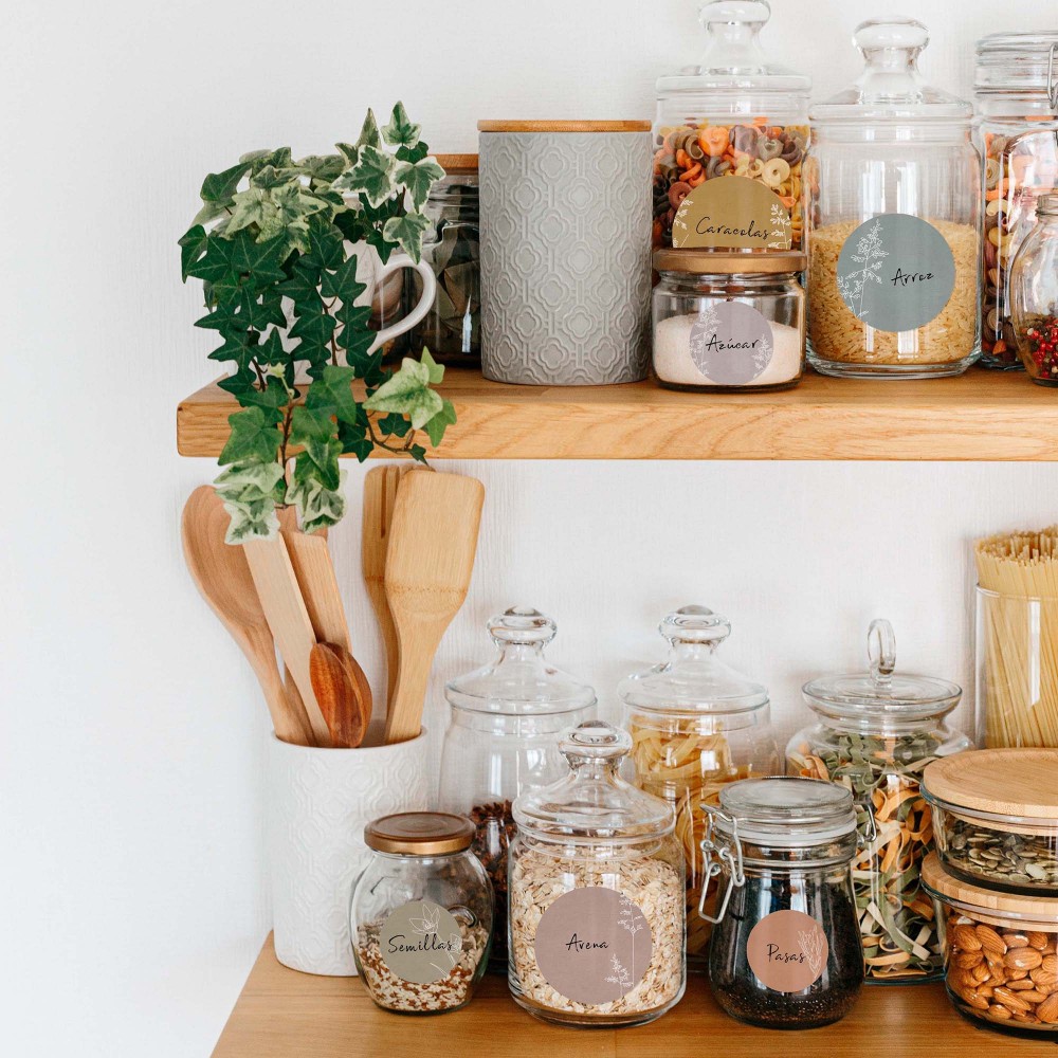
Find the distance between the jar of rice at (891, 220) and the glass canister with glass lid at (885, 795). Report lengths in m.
Approx. 0.3 meters.
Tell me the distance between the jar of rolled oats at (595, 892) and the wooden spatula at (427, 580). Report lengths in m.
Approx. 0.2 meters.
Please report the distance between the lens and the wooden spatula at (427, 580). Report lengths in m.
Approx. 1.2 meters.
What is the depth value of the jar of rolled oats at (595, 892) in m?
Approx. 1.1 meters.
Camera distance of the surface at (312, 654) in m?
Approx. 1.2 meters.
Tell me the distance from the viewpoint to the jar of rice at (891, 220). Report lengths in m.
Approx. 1.1 meters.
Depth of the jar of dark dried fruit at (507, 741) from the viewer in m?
Approx. 1.2 meters.
